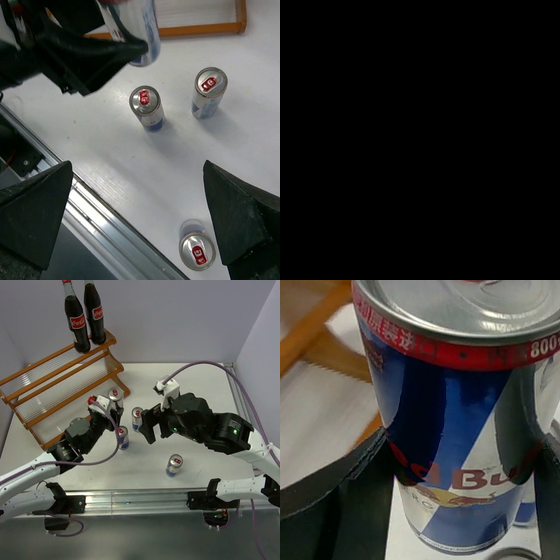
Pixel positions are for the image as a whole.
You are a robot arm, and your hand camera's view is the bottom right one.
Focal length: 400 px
1. Okay, point (419, 438) versus the can seen at (467, 348): which one's closer to the camera?
Closer: the can seen at (467, 348)
2. From the viewpoint of this shot, is point (466, 293) under 5 in away?
Yes.
3. which one is more distant point (344, 414) or point (425, 530)
It's point (344, 414).
4. Need depth of point (323, 415) from the camera.
The camera is 20.1 in from point (323, 415).
